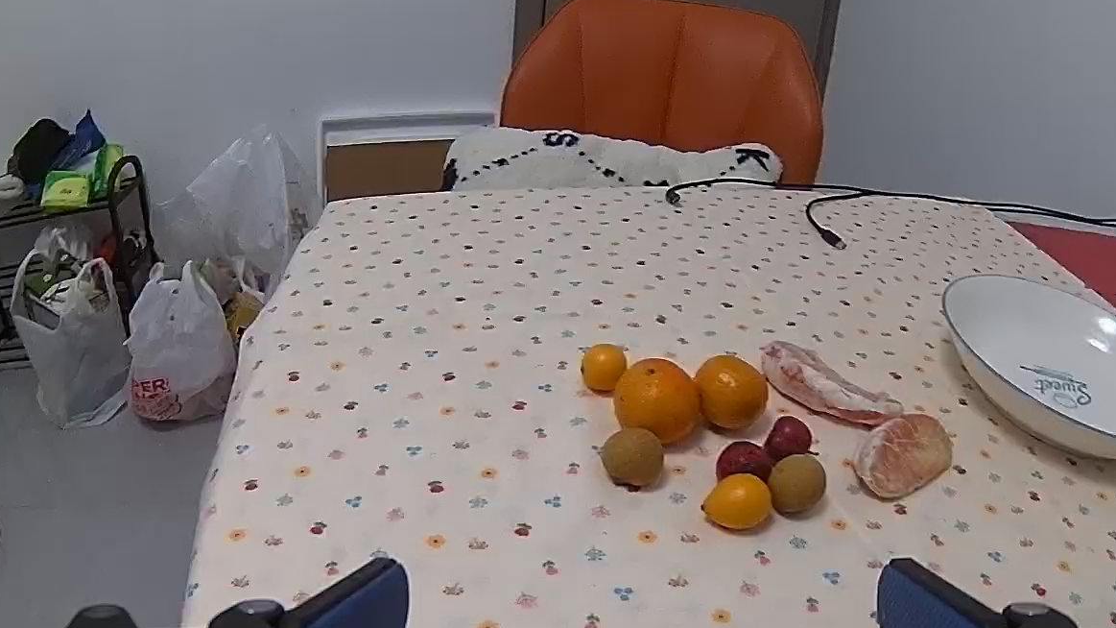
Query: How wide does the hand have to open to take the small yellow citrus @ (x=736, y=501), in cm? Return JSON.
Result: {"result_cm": 3.0}
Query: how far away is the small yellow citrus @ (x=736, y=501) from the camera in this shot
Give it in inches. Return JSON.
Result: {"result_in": 11.8}
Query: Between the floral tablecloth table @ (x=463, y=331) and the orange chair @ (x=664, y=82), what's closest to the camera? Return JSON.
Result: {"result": "floral tablecloth table"}
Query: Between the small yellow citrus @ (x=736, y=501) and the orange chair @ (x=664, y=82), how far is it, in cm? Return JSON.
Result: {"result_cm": 89.3}
